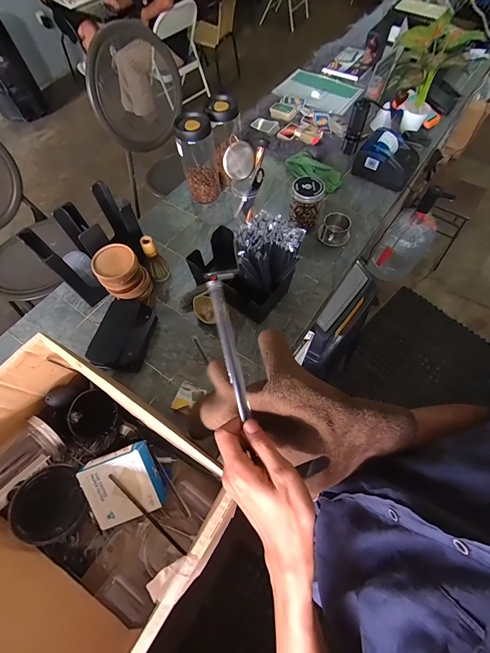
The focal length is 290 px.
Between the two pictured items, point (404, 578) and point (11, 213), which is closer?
point (404, 578)

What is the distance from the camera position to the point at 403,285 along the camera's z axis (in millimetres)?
2079

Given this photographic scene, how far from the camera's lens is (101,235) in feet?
2.246

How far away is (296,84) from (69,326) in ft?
4.677

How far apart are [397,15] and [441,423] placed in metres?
1.586

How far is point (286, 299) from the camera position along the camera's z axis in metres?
0.798

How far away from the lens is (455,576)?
0.778 feet

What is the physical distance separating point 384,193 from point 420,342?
118.6 centimetres

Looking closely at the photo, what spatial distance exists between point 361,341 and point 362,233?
1.068 metres

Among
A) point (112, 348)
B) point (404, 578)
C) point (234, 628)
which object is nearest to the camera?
point (404, 578)

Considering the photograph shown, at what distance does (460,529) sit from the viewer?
24.2cm

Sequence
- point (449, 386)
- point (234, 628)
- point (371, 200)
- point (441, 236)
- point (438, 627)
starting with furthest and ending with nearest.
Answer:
point (441, 236) > point (449, 386) > point (234, 628) > point (371, 200) > point (438, 627)

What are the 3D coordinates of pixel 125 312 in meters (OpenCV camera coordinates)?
(-0.307, -0.035, 0.756)

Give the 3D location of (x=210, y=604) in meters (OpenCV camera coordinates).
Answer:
(-0.133, 1.080, 1.139)

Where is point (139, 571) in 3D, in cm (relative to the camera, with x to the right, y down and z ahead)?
(-18.3, 42.5, 50.9)

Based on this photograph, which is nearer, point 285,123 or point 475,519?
point 475,519

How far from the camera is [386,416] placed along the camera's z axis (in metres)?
0.369

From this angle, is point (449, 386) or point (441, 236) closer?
point (449, 386)

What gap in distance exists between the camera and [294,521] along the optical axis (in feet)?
0.898

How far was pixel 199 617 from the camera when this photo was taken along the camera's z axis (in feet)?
3.653

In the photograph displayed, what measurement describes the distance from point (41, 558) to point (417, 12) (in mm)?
1988

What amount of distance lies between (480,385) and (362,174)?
1.444 meters

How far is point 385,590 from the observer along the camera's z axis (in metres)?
0.279
